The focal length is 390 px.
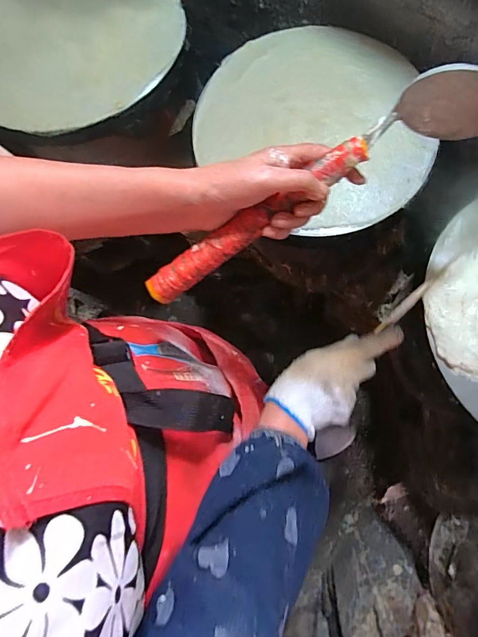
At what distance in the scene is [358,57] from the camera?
57.1 cm

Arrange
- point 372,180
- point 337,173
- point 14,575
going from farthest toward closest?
point 372,180 → point 337,173 → point 14,575

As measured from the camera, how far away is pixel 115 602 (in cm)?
23.8

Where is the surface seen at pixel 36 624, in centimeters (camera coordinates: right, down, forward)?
(-7.1, 11.4, 19.8)

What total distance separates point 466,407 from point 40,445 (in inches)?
17.80

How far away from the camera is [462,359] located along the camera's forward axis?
458 mm

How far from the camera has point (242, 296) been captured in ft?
4.617

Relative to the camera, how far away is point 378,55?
56.3 centimetres

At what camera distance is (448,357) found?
468 millimetres

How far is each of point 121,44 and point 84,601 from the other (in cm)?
74.4

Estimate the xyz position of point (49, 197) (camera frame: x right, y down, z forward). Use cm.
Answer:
(-14.3, -10.5, 34.6)

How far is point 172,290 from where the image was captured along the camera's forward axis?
365mm

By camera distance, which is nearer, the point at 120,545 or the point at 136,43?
the point at 120,545

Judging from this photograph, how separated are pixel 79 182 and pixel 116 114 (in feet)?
1.235

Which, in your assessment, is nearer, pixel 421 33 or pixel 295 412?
pixel 295 412

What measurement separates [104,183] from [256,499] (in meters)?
0.302

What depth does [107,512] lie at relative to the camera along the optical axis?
247mm

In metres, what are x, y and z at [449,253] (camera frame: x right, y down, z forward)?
(0.301, -0.094, 0.488)

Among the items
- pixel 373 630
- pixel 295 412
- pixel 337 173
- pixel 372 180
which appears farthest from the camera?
pixel 373 630

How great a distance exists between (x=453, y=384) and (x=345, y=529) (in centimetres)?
95.3

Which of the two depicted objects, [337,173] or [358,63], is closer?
[337,173]

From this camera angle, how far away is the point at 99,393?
0.905 feet

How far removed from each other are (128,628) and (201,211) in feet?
0.865
